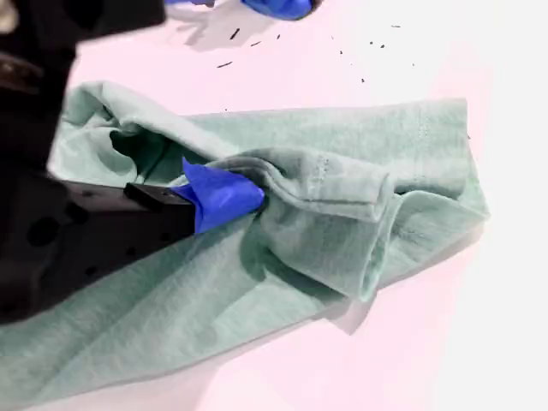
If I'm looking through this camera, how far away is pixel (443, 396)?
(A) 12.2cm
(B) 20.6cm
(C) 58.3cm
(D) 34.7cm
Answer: A
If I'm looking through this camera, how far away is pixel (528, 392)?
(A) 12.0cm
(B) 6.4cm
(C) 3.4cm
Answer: A
